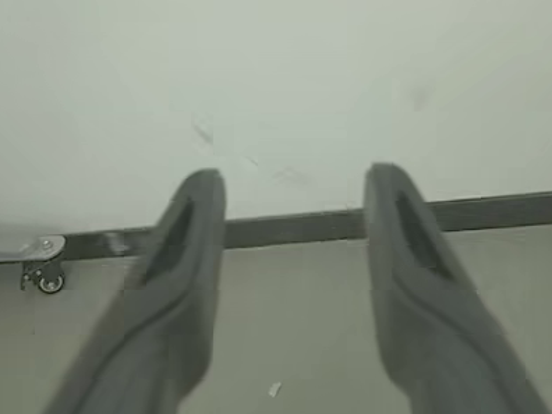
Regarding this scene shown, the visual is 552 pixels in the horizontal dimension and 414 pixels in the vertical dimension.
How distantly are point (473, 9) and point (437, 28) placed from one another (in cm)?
3.9

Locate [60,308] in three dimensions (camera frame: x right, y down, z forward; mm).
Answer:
(-292, 138, 936)

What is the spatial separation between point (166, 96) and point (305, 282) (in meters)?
0.28

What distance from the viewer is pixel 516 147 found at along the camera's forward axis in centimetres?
74.7

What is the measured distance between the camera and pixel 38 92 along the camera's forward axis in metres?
0.84

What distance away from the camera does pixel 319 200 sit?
0.85 m

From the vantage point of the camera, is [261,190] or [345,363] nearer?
[345,363]

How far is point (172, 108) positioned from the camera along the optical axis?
0.81 meters

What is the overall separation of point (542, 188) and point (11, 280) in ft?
2.42

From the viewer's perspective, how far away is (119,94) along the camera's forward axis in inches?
32.04

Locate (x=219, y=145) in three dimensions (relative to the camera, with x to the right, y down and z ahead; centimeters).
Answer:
(-6.9, -7.4, 83.2)

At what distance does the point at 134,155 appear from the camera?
0.87 metres

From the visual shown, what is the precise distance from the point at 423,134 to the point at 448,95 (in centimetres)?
5.6

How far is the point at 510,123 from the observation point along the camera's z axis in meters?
0.73

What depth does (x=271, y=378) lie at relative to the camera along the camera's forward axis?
29.08 inches

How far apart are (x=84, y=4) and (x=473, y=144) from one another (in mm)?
453

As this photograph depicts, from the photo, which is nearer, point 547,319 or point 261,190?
point 547,319

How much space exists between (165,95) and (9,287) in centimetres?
41.5

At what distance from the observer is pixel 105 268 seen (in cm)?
98.2

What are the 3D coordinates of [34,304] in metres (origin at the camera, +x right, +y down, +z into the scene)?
(-0.336, 0.135, 0.958)
